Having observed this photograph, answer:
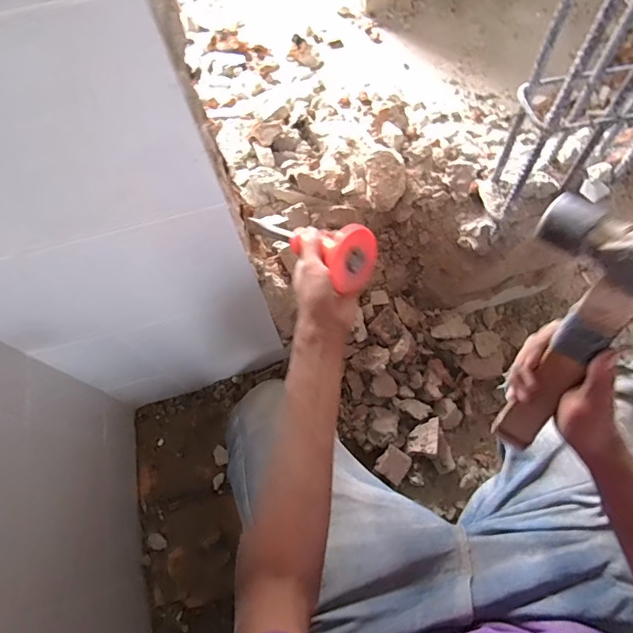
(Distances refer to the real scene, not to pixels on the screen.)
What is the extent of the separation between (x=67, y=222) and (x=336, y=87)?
990 millimetres

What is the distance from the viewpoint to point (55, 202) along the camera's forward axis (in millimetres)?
420

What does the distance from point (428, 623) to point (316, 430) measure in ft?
0.74

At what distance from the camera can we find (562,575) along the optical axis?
49.5 centimetres

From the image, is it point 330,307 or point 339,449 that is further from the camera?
point 339,449

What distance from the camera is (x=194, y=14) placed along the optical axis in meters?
1.39

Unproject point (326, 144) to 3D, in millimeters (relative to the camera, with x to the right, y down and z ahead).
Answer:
(19, -319, 820)

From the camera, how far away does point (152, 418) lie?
89.3cm

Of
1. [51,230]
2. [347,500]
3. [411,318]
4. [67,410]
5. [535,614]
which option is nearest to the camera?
[51,230]

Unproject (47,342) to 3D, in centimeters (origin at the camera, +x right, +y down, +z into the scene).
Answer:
(-34.6, 3.2, 59.7)

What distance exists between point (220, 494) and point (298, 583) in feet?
1.60

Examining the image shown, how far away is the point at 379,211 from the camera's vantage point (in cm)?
76.8

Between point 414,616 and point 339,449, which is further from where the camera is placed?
point 339,449

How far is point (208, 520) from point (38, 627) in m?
0.31

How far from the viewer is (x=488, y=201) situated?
673 mm

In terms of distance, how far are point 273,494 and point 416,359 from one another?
488 mm

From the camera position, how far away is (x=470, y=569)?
515 millimetres

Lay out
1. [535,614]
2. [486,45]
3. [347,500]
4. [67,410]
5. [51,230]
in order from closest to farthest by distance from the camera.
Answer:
[51,230]
[535,614]
[347,500]
[67,410]
[486,45]

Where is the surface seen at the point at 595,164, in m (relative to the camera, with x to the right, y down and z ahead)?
(0.403, -0.220, 0.637)

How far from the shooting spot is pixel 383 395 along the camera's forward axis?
820 millimetres

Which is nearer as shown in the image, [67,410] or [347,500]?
[347,500]

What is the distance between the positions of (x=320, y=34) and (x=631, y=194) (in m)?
0.98

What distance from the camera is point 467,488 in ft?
2.61
